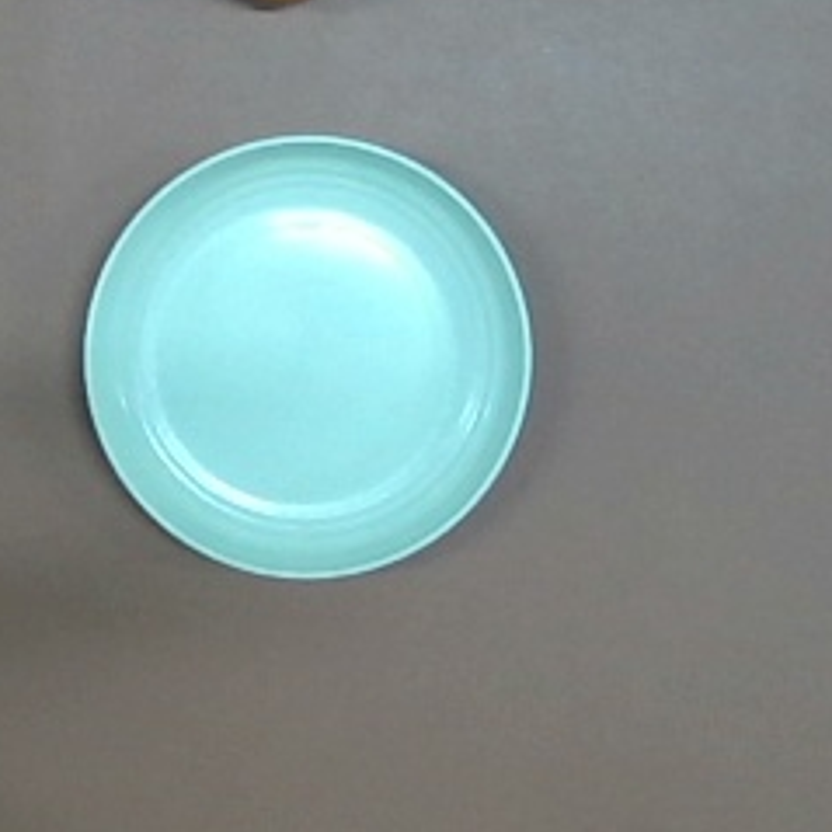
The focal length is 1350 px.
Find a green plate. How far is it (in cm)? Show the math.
Location: (304, 332)
Edges: (85, 356), (530, 356)
Span in the image = 530 − 85 = 445 px
True span ≈ 19.7 cm
Distance = focal length × true span / span in the image = 1350 × 19.7 / 445 = 59.8 cm
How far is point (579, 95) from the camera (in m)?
0.601
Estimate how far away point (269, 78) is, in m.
0.601
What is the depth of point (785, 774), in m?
0.644
